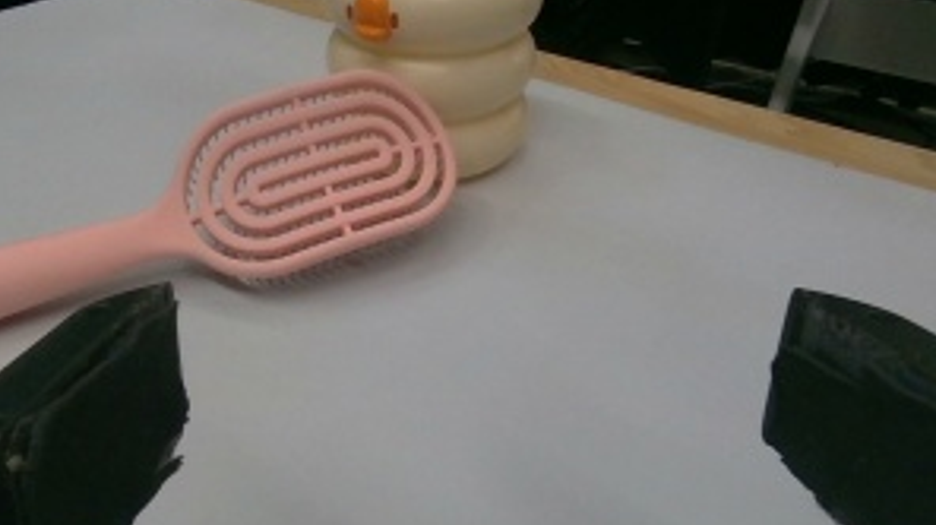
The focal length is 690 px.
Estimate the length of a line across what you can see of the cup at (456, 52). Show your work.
Physical size ≈ 9.4 cm
Edges: (330, 37), (531, 61)
Size in pixels = √((531 - 330)² + (61 - 37)²) = 202 px
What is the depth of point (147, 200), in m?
0.332
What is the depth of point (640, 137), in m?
0.380
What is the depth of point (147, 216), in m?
0.269
